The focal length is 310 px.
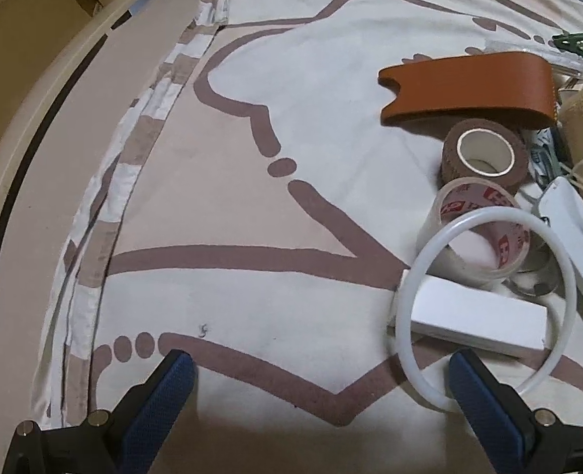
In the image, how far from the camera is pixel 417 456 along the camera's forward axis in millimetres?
87

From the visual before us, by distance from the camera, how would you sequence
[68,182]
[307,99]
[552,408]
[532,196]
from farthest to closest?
[68,182], [307,99], [532,196], [552,408]

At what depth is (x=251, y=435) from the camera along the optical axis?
0.331ft

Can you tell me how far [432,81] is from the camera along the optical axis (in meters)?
0.143

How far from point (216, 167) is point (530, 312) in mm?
161

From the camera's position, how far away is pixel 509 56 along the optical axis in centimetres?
11.5

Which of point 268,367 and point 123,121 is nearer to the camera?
point 268,367

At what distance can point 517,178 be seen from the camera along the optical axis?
107 mm

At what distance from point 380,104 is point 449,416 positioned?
6.40 inches

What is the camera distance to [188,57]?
21.0 centimetres

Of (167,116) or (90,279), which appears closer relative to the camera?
(90,279)

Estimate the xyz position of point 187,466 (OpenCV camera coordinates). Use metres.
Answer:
(-0.047, 0.095, 0.097)

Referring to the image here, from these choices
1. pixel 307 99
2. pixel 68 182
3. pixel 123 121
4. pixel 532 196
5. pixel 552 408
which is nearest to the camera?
pixel 552 408

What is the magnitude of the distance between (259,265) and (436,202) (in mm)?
76

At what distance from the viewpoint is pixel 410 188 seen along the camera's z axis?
0.136 meters

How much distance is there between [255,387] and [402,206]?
10.0 cm

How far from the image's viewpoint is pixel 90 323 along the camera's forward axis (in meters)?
0.128

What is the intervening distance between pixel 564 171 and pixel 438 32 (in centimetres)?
15.3

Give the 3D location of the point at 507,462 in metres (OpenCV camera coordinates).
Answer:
(0.056, 0.058, 0.048)

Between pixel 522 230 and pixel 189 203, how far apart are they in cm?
15.1

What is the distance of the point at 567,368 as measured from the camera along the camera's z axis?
81mm

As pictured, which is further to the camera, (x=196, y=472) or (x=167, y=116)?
(x=167, y=116)

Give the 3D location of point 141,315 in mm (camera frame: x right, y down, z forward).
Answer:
(-71, 35, 128)
